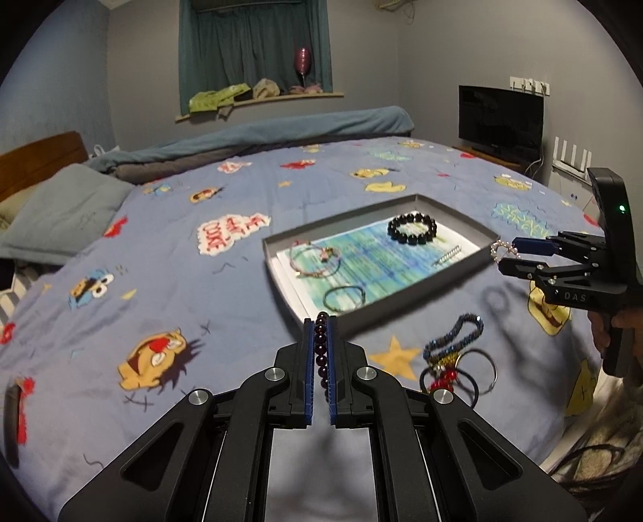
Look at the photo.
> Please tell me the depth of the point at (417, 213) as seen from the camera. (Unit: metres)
I'd estimate 0.402 m.
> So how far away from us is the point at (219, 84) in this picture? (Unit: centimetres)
205.2 cm, roughly.
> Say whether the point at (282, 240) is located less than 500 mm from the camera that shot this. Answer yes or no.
Yes.
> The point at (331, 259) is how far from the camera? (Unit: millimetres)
It's 346 mm away.
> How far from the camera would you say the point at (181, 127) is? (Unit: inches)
Looks like 68.3 in.
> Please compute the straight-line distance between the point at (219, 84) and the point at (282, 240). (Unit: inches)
About 111.0 in apart.
